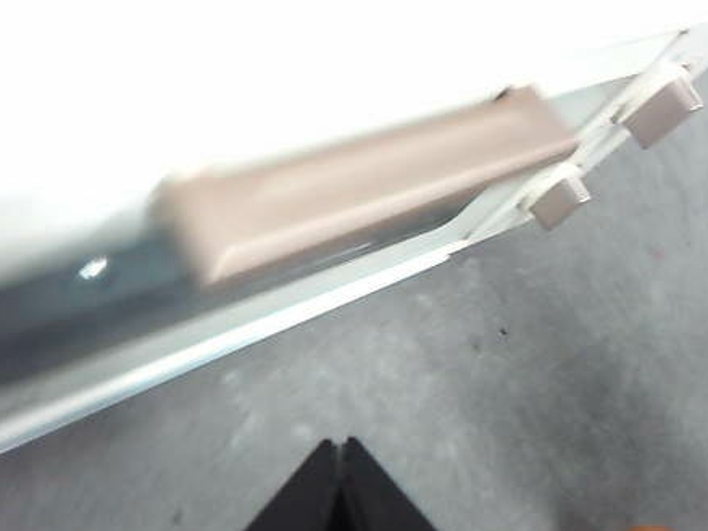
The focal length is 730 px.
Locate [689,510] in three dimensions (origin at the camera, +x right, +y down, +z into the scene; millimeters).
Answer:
(196, 144, 432)

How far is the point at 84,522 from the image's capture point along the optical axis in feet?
1.007

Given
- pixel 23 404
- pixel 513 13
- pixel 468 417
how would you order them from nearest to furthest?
pixel 513 13, pixel 23 404, pixel 468 417

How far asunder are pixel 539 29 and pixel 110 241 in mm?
145

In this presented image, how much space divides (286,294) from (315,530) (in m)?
0.237

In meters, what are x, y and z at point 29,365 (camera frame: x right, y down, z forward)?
(-0.108, 0.033, 0.242)

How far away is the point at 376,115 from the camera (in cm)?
20.0

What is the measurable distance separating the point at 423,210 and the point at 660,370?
331mm

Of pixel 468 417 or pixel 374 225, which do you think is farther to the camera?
pixel 468 417

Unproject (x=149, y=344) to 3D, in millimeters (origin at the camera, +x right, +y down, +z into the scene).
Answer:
(-82, 32, 291)

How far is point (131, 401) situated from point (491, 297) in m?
0.225

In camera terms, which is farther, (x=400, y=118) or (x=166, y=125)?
(x=400, y=118)

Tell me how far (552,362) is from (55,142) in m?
0.359

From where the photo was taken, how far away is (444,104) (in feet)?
0.712

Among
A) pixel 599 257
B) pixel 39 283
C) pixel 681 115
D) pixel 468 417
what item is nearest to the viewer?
pixel 39 283

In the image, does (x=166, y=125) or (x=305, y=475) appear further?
(x=166, y=125)

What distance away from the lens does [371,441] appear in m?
0.376

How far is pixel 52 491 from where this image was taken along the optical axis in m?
0.308

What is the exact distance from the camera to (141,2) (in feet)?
0.572

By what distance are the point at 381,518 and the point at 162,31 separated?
125 millimetres

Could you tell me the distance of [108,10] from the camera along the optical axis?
0.556 ft

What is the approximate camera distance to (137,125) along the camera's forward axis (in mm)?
158

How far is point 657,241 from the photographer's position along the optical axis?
54.0cm
